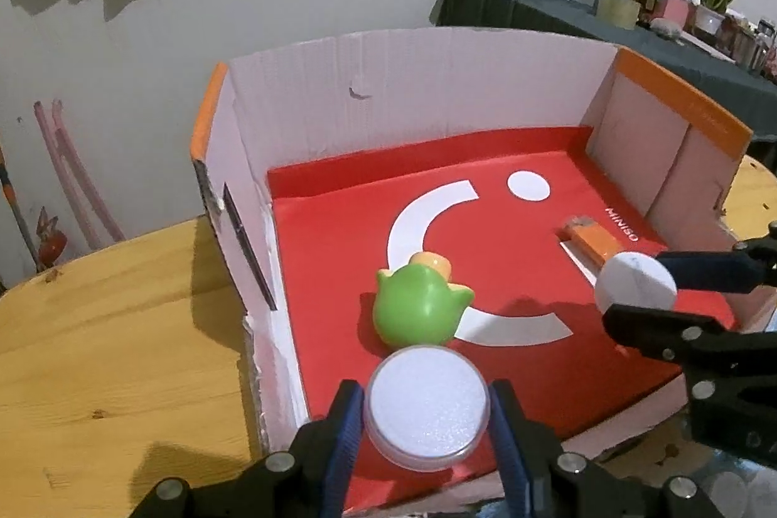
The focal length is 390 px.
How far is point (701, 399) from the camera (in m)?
0.080
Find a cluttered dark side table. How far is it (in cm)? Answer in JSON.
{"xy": [579, 20], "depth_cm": 56.4}
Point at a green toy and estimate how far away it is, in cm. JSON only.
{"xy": [418, 300], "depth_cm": 16.7}
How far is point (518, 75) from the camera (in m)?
0.230
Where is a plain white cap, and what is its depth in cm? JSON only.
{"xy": [428, 410], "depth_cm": 11.0}
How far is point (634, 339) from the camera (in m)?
0.137
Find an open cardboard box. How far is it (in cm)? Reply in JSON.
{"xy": [437, 90], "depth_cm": 22.3}
